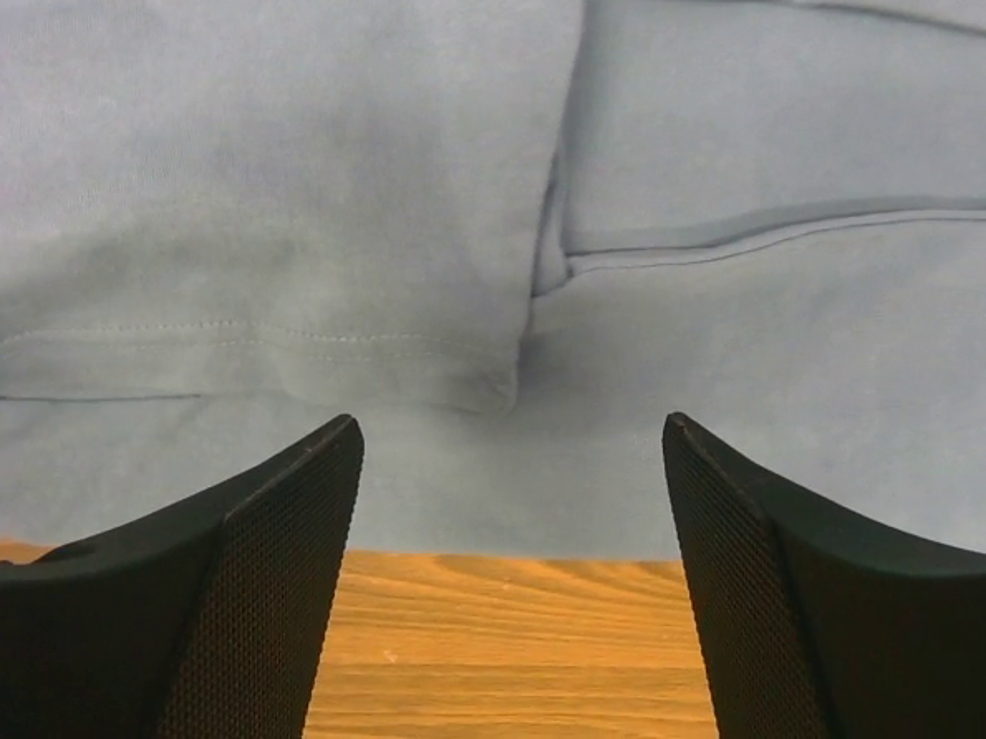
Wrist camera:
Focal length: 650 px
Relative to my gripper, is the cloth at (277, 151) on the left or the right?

left

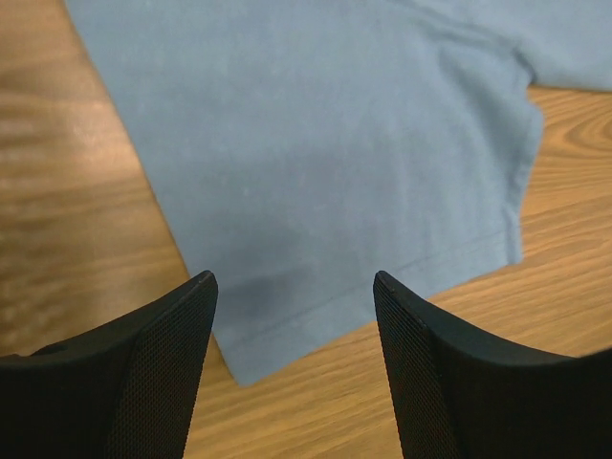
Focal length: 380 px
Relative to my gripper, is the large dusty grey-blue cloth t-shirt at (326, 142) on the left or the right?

right

